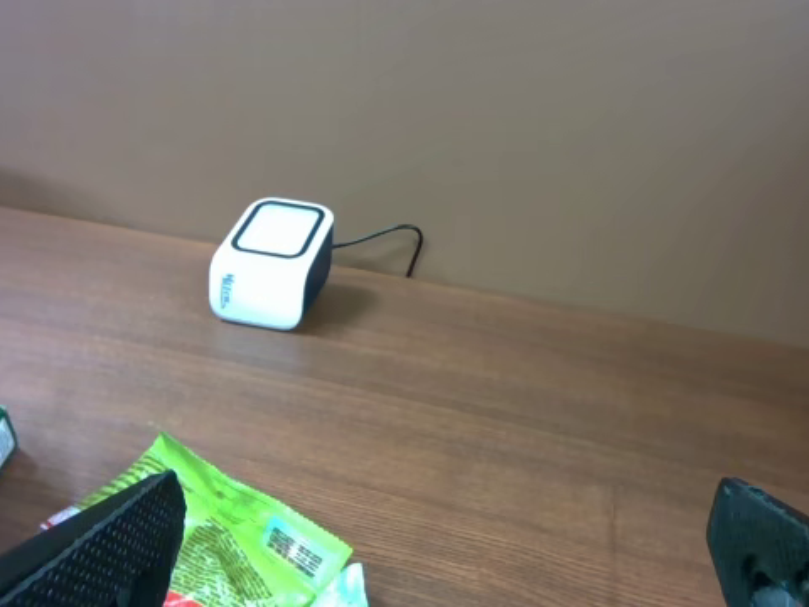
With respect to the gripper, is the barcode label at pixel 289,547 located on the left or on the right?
left

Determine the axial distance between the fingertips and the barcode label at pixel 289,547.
around 0.118 meters

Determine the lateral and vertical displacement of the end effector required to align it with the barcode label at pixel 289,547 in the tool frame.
left: 0.077 meters and down: 0.147 meters

